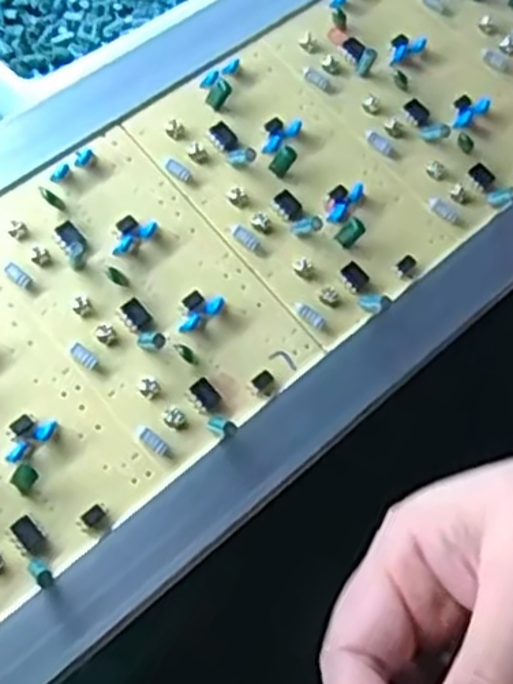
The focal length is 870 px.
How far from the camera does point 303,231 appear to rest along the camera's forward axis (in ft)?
0.986

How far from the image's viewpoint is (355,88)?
33.4 cm

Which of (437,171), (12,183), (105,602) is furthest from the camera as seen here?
(437,171)

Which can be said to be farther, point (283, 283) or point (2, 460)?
point (283, 283)

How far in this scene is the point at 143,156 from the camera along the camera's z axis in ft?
0.993

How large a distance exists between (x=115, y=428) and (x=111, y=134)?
0.107 meters

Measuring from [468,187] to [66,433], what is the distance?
0.565 feet

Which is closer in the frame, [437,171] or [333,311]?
[333,311]

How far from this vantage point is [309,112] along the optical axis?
324mm

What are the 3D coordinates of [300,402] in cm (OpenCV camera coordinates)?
(1.4, 1.9, 28.2)

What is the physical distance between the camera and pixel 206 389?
10.79 inches

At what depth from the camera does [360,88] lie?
0.335 metres

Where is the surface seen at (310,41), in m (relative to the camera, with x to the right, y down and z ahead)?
(0.021, -0.115, 0.335)

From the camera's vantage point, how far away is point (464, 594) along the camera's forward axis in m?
0.249

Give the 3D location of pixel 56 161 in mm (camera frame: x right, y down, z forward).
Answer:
(-68, -61, 292)

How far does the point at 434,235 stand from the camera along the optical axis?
31.7 centimetres

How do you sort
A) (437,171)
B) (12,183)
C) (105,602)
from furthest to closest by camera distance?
(437,171) → (12,183) → (105,602)

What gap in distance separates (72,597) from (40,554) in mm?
15

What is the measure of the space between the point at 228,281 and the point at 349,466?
111mm

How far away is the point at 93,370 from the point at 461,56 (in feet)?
0.644

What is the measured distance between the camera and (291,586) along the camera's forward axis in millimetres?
355

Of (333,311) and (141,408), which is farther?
(333,311)

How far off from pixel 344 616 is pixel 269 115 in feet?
0.576
